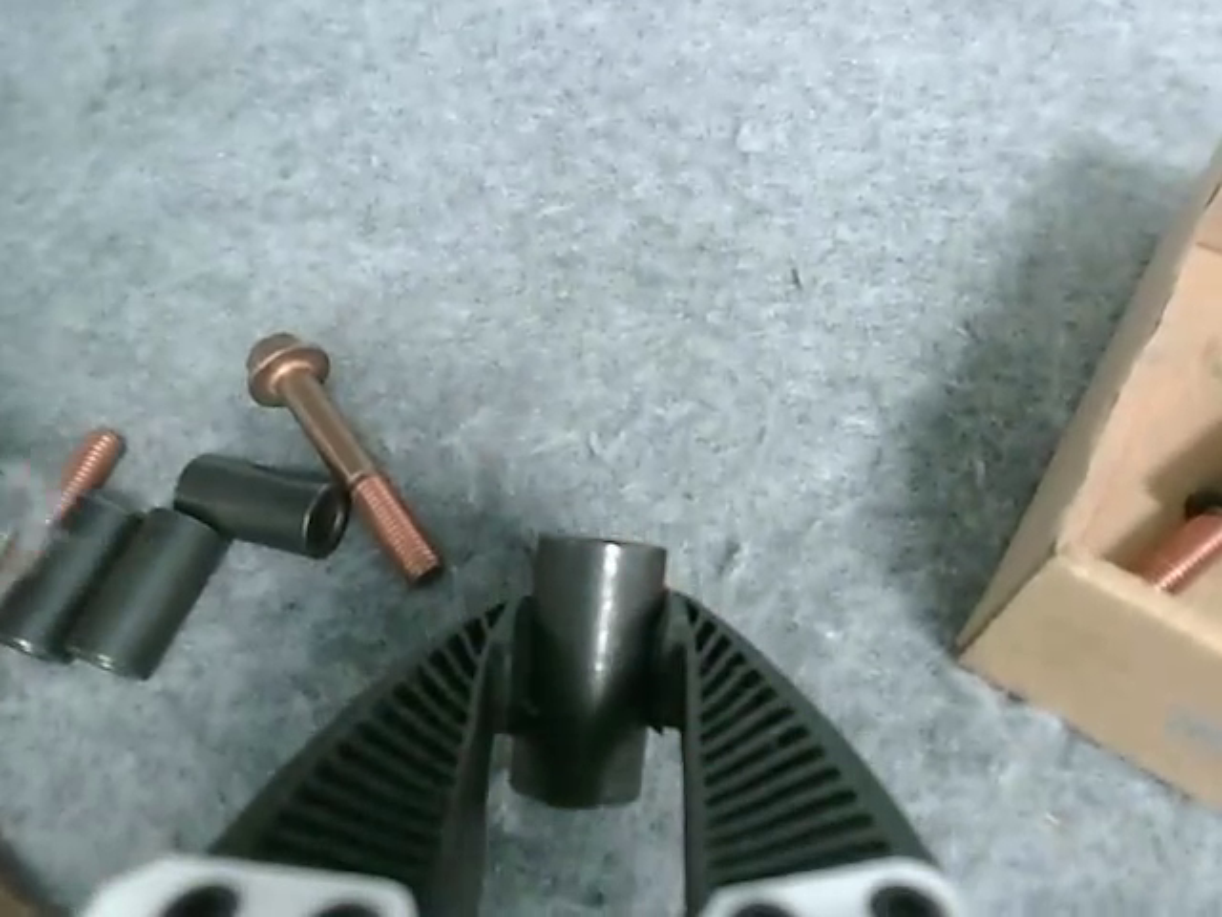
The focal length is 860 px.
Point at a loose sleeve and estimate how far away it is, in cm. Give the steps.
Location: (264, 503)
Opposite edges: (252, 541), (271, 467)
Size in the image = sqrt((271 - 252)^2 + (541 - 467)^2) = 76 px
Actual size: about 1.7 cm
Depth = focal length * actual size / size in the image = 860 * 1.7 / 76 = 19.2 cm
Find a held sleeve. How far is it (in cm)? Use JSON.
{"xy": [583, 675], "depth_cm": 11.9}
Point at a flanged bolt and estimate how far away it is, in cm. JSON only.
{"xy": [340, 455], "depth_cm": 19.9}
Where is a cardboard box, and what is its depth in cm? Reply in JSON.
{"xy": [1100, 572], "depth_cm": 13.3}
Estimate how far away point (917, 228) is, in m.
0.24
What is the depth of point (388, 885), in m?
0.07
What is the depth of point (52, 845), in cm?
16.7
